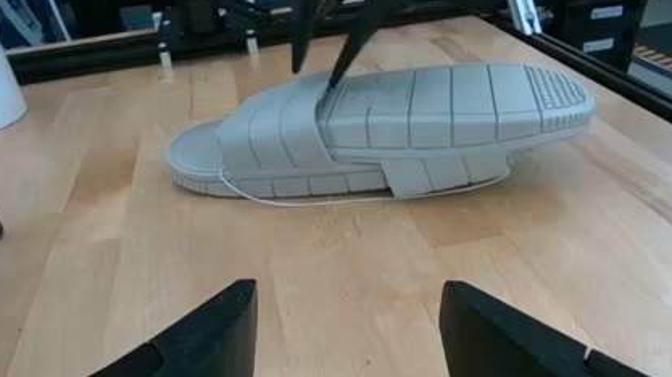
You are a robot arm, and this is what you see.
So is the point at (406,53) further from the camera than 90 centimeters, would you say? no
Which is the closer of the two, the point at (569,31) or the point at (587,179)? the point at (587,179)
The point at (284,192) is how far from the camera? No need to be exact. 36 centimeters
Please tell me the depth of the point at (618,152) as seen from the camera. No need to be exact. 40 centimeters
